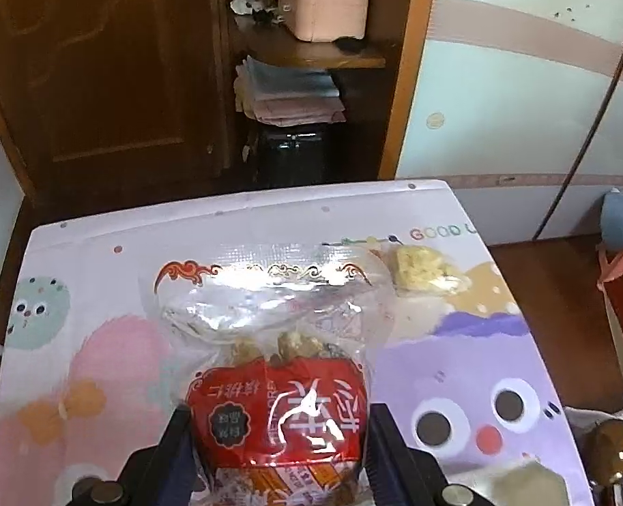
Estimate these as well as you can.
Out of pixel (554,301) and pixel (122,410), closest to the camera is pixel (122,410).
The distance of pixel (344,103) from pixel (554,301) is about 1030 millimetres.
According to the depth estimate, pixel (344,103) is 1188 millimetres from the camera.
